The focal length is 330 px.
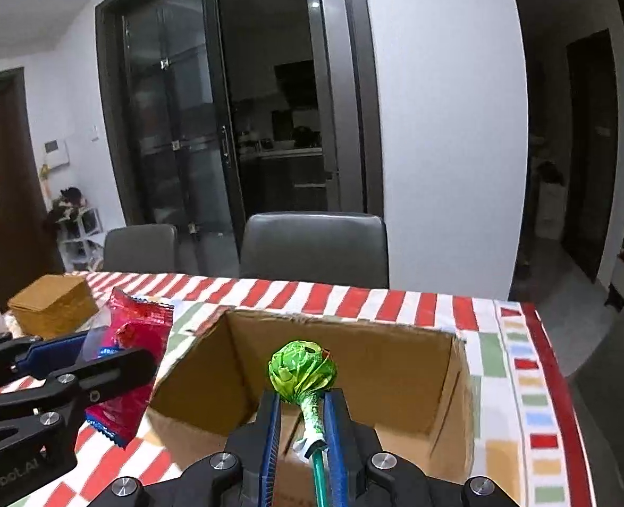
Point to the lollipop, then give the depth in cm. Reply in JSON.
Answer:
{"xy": [303, 370], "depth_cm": 10.7}

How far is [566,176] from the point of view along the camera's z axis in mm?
2479

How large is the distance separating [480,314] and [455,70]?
97.2cm

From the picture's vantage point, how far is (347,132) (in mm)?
1421

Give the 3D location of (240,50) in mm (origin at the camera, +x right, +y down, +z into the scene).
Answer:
(-755, -2322, 3111)

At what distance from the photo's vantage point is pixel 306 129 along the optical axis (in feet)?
11.513

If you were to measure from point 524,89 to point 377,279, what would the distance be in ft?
3.249

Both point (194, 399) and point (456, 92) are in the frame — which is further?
point (456, 92)

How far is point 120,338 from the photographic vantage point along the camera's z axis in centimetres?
12.1

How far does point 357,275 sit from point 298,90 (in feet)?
10.366

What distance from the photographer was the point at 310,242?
2.565ft

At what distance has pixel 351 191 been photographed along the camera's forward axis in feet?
5.050

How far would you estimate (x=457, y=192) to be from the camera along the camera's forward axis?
3.940 ft

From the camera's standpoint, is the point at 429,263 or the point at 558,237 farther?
the point at 558,237

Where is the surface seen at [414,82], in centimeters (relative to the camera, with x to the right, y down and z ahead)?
(38.4, -66.6, 108.6)

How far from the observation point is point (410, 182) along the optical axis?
4.107ft

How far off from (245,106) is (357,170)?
2.663 metres

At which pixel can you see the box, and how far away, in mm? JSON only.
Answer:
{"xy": [403, 364], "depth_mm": 279}

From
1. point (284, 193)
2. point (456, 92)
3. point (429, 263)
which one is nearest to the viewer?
point (456, 92)
